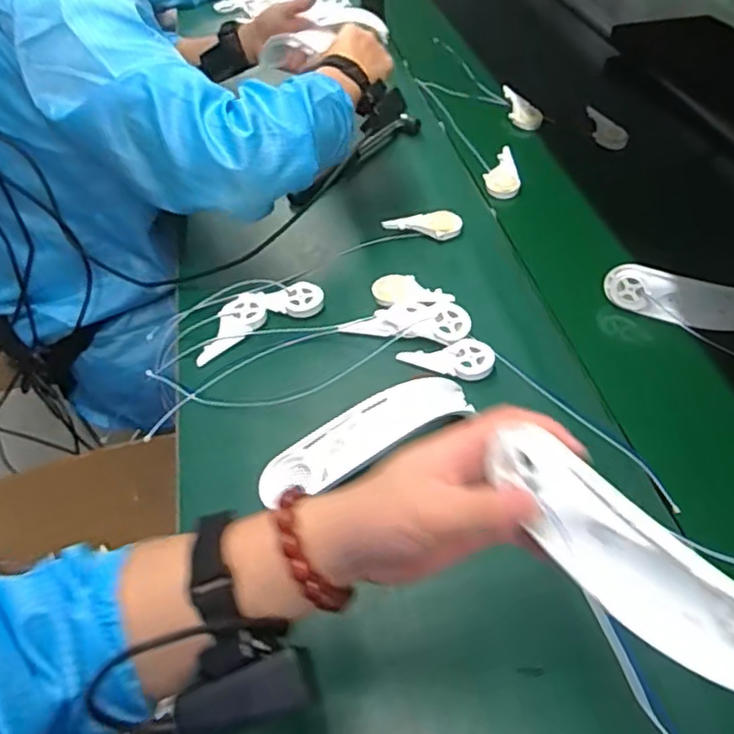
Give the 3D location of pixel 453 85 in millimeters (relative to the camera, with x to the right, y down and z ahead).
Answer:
(147, -471, 1055)

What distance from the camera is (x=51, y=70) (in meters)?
0.66

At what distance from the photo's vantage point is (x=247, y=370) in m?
0.65

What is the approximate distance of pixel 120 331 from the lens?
0.94 meters

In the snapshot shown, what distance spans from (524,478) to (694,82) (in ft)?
3.47

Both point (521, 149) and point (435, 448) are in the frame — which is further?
point (521, 149)

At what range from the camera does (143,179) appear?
2.251ft

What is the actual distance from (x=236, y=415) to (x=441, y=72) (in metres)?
0.77

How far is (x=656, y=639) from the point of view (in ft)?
0.90

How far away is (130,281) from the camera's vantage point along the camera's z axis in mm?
887

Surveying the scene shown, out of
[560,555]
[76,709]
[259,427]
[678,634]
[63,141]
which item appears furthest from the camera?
[63,141]

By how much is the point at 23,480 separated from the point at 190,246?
443 mm

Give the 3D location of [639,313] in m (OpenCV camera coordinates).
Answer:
(0.297, -0.059, 0.662)

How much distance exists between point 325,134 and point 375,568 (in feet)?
1.54

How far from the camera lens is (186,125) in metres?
0.63

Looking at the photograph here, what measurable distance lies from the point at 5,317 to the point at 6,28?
1.374ft

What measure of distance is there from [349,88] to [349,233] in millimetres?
164

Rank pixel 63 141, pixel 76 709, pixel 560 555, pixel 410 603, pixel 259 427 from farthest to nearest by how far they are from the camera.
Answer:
1. pixel 63 141
2. pixel 259 427
3. pixel 410 603
4. pixel 76 709
5. pixel 560 555

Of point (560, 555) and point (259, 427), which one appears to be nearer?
point (560, 555)

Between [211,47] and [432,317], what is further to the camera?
[211,47]

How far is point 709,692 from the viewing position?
46.4 cm

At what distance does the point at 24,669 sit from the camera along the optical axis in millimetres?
322

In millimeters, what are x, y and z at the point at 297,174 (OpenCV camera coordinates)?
(-66, -191, 641)
